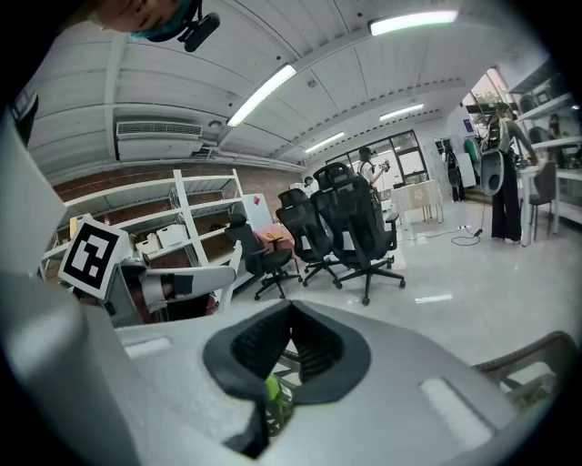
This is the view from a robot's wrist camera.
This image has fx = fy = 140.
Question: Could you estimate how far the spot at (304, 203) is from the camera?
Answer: 1.33 meters.

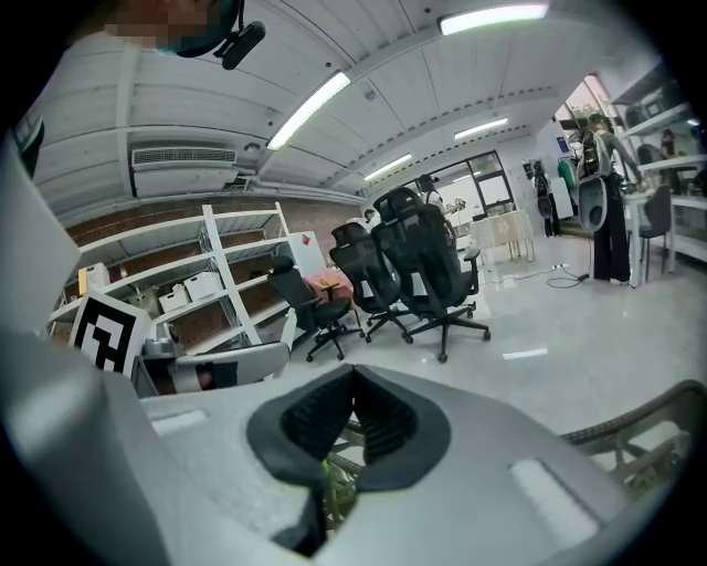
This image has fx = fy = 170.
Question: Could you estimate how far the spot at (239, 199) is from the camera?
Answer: 2.31 meters.

